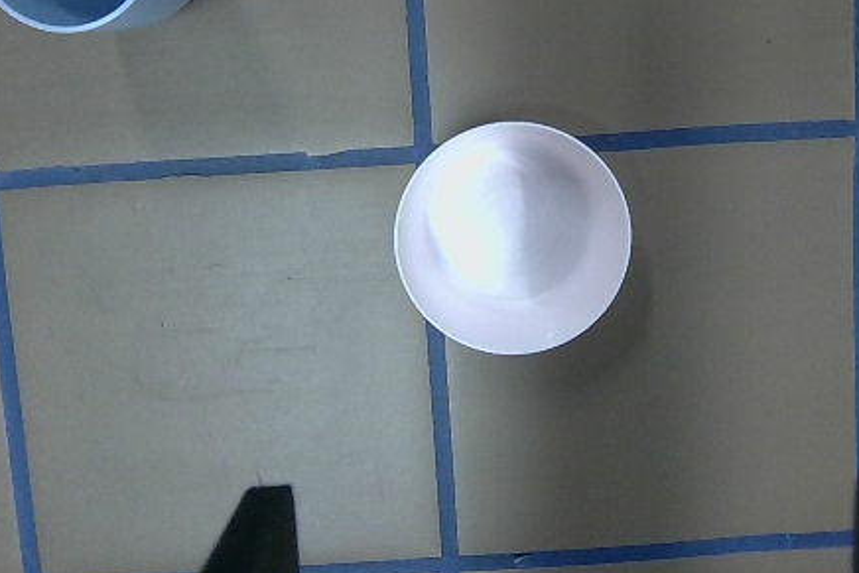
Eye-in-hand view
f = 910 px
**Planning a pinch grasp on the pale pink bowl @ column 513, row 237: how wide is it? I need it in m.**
roughly 0.119 m

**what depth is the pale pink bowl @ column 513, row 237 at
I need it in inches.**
About 19.6 in from the camera.

